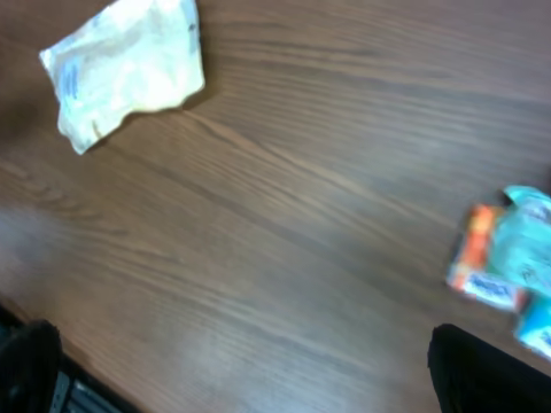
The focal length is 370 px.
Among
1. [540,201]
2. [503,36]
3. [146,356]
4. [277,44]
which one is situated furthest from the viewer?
[146,356]

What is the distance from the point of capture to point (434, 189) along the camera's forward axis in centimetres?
34.9

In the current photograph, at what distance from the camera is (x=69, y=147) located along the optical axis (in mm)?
477

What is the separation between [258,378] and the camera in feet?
1.341

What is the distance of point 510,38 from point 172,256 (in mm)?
395

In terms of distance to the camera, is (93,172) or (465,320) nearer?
(465,320)

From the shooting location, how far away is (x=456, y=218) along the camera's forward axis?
0.344 meters

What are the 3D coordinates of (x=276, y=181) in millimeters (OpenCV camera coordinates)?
(0, -26, 393)

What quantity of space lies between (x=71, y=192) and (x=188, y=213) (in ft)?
0.593

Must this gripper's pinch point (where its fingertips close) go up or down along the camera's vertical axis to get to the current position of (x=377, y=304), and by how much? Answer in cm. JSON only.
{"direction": "down", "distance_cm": 6.1}

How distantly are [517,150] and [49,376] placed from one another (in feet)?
1.201

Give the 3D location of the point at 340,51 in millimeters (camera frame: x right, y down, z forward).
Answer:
(63, -153, 368)

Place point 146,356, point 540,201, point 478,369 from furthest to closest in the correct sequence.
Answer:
point 146,356, point 540,201, point 478,369

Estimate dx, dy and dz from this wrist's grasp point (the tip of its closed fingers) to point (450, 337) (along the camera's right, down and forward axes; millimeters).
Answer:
(46, -4, -8)

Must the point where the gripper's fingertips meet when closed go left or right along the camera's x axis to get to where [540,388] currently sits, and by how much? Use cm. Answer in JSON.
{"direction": "right", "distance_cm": 4.9}

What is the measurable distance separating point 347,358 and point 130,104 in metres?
0.363

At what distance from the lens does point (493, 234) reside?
12.18 inches

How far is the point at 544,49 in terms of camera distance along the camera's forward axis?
32.0cm

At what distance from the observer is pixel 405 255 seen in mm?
358

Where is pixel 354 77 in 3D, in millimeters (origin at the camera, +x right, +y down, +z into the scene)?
(76, -126, 366)

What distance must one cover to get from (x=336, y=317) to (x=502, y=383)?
321 mm

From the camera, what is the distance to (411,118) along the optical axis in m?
0.352

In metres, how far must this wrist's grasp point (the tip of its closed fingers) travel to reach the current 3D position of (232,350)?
0.349

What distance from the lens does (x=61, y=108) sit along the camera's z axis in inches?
17.20

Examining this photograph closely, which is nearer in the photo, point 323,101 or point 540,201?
point 540,201

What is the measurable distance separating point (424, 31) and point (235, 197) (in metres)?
0.242
